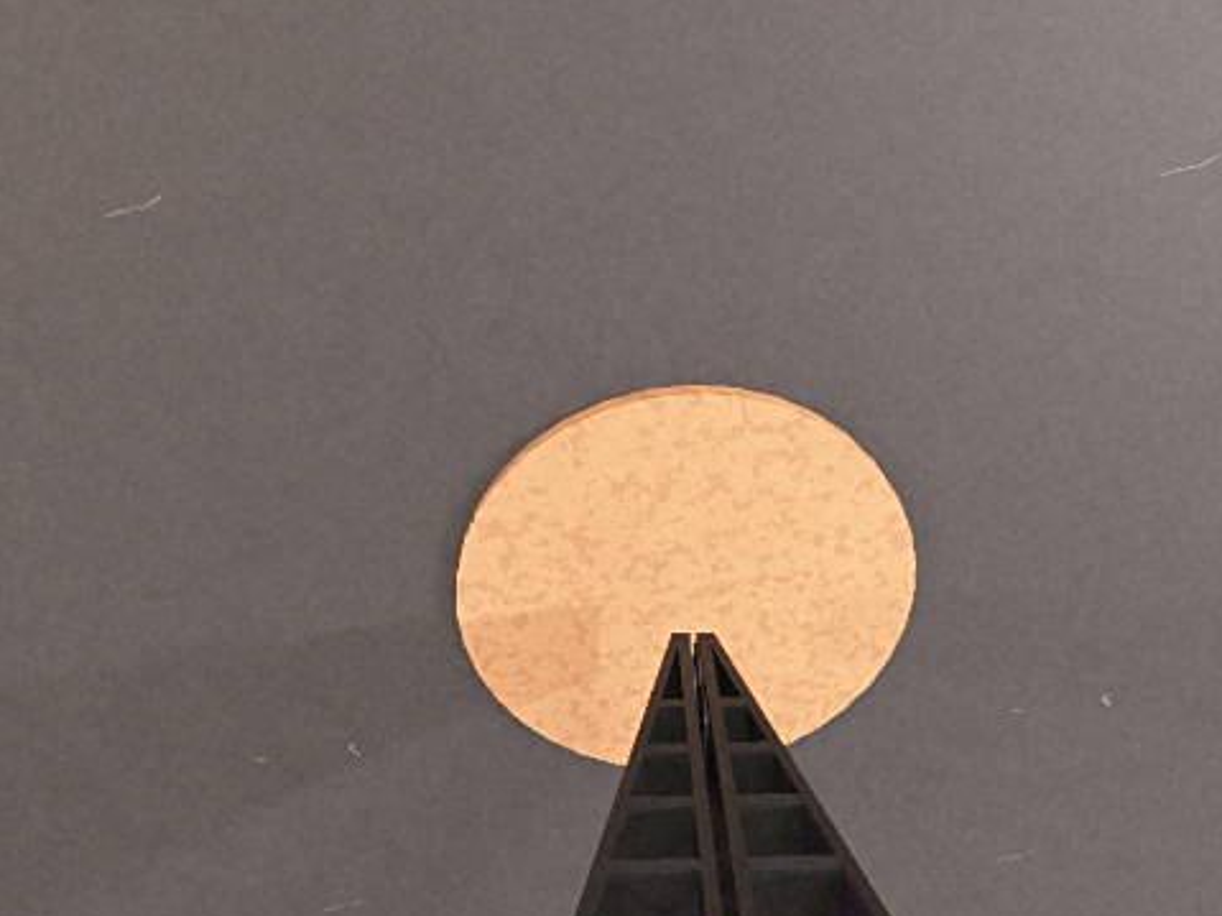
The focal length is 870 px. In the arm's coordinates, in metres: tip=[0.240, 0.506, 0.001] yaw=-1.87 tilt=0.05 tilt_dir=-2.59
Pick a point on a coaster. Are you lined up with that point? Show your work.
Coaster: pixel (682, 552)
Where the gripper would land: (682, 609)
Error right in the picture ≈ 0.000 m
Error up in the picture ≈ 0.014 m
Picture right, in the arm's axes = (cos(yaw), sin(yaw)) = (cos(-1.87), sin(-1.87)) = (-0.295, -0.956)
Picture up, in the arm's axes = (-sin(yaw), cos(yaw)) = (0.956, -0.295)
Move = error right · picture right + error up · picture up = 0.000 · (-0.295, -0.956) + 0.014 · (0.956, -0.295) = (0.013, -0.004) m
New position = tip + move = (0.240, 0.506) + (0.013, -0.004) = (0.253, 0.502) m
Distance to move = √(0.013² + (-0.004)²) = 0.014 m
Lined up (within 0.02 m)? 0.014 < 0.02, so yes
